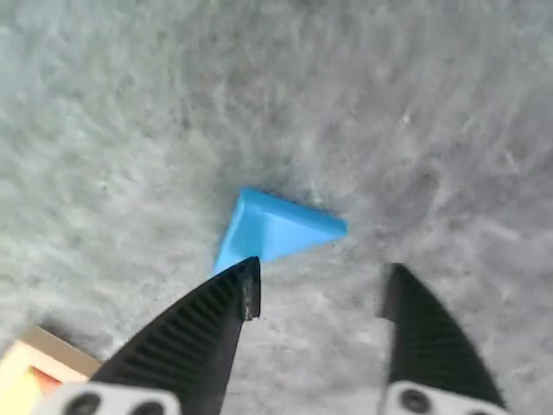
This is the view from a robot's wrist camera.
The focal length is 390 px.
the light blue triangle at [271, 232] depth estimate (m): 0.125
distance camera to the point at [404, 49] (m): 0.106
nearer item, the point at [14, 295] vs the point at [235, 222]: point at [235, 222]
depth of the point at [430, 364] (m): 0.084
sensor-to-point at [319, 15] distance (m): 0.104
